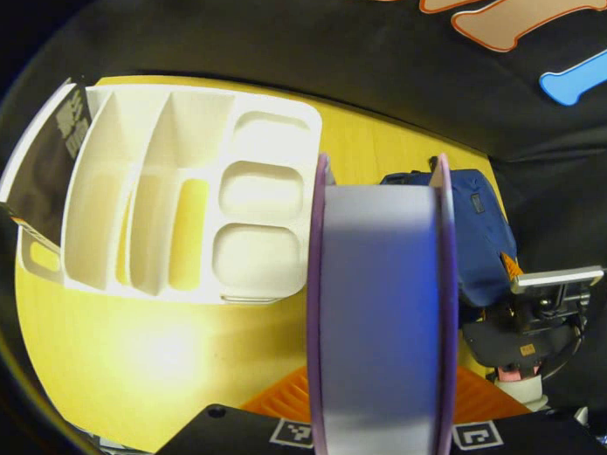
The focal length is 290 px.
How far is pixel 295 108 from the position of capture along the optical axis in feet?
0.966

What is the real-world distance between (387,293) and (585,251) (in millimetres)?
774

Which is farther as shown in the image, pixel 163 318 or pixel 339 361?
pixel 163 318

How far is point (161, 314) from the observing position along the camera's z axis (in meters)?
0.336

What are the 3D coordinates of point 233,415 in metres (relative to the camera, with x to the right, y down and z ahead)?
(-0.030, 0.069, 0.073)

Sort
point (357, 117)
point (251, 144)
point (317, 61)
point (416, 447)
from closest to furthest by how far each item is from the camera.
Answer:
point (416, 447) → point (251, 144) → point (317, 61) → point (357, 117)

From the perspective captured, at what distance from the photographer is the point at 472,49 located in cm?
28.9

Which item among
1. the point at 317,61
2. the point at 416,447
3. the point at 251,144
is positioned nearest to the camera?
the point at 416,447

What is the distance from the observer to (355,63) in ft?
1.245

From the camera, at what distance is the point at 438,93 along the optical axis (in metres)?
0.423

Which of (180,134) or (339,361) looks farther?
(180,134)

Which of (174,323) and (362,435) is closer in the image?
(362,435)

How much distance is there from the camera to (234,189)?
0.914 feet

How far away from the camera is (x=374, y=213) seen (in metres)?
0.079

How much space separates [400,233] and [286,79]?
475mm

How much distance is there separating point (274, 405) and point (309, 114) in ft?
1.001

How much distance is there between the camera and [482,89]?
380mm

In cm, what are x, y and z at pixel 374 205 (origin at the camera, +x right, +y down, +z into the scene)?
(2.0, -0.7, 7.9)

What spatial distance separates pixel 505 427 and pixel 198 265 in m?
0.390

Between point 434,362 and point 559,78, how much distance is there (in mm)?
569

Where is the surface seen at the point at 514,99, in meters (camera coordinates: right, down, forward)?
(0.381, -0.300, 0.374)

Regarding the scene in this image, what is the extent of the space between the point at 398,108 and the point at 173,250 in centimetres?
49.7

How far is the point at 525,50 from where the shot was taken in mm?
246
